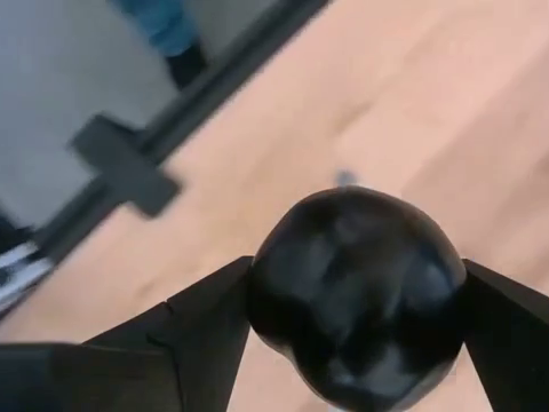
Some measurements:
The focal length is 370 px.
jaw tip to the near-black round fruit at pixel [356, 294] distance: 3.1 centimeters
